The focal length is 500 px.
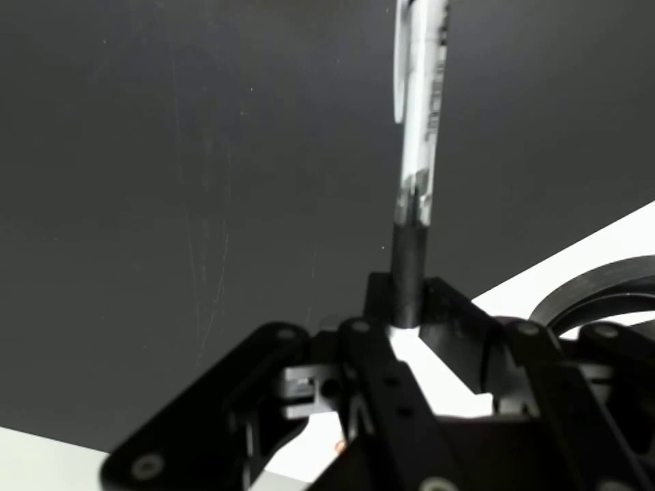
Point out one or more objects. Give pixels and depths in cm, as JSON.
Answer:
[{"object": "pen", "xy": [419, 103], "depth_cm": 13.9}]

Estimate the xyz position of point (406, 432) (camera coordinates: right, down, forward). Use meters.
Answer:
(0.013, 0.031, 0.083)

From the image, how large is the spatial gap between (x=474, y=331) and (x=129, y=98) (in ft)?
0.92

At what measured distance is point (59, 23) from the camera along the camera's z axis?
28.4 cm

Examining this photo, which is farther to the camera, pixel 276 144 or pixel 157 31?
pixel 276 144

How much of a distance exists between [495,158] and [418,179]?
25.9cm

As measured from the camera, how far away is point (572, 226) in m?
0.44

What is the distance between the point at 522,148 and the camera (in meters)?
0.38

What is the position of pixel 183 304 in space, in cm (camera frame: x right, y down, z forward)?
(-14.2, 5.8, 49.0)

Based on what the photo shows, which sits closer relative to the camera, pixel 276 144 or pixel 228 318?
pixel 276 144

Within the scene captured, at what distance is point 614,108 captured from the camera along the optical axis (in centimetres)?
35.6

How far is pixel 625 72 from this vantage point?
1.104ft

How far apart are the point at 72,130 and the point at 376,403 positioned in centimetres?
32.0

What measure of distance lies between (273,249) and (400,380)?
13.70 inches

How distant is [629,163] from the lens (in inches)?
15.53

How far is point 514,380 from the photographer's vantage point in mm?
98

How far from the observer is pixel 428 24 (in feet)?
0.43

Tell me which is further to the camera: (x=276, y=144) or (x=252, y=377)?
(x=276, y=144)
